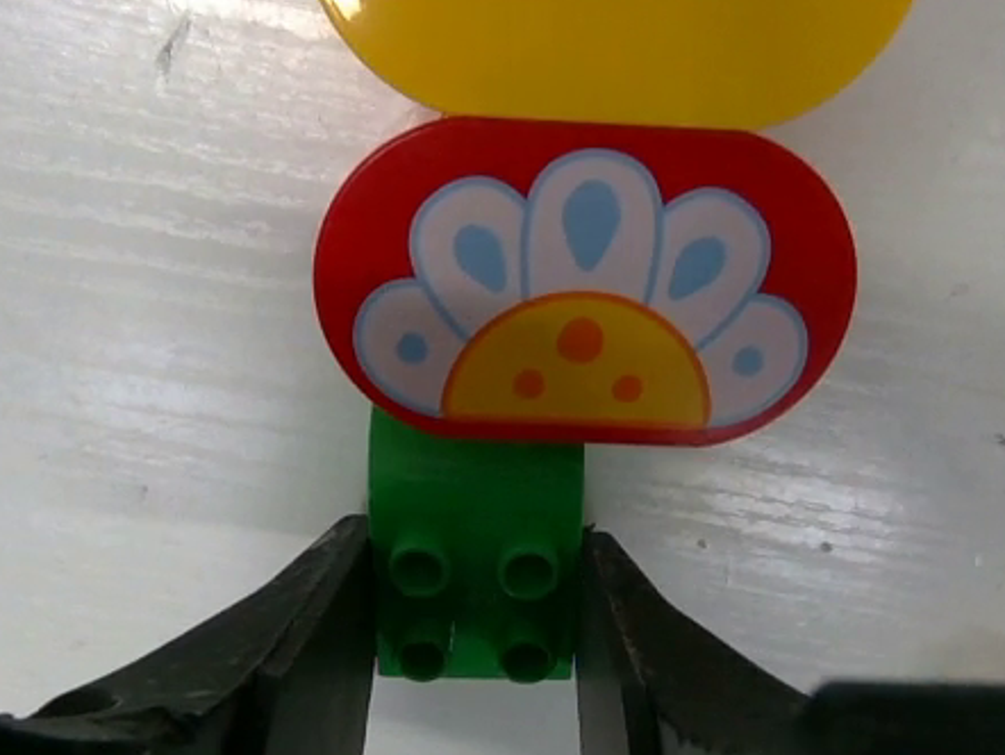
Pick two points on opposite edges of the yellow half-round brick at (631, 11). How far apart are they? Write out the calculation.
True size: about 6.0 cm
Opposite edges: (326, 11), (908, 11)
Size in the image = 908 - 326 = 582 px
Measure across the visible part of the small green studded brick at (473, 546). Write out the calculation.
True size: about 3.2 cm
Opposite edges: (371, 545), (580, 549)
Size in the image = sqrt((580 - 371)^2 + (549 - 545)^2) = 209 px
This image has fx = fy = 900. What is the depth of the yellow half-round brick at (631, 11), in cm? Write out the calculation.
Depth = focal length * true size / size in the image = 900 * 6.0 / 582 = 9.3 cm
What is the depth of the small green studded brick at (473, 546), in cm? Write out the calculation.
Depth = focal length * true size / size in the image = 900 * 3.2 / 209 = 13.8 cm
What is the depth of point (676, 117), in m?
0.095
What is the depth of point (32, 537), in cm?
15.3
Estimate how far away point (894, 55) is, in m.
0.122
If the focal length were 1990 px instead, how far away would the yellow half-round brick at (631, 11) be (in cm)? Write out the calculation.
Depth = focal length * true size / size in the image = 1990 * 6.0 / 582 = 20.5 cm
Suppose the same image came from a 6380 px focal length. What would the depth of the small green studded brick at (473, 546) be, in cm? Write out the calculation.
Depth = focal length * true size / size in the image = 6380 * 3.2 / 209 = 97.7 cm
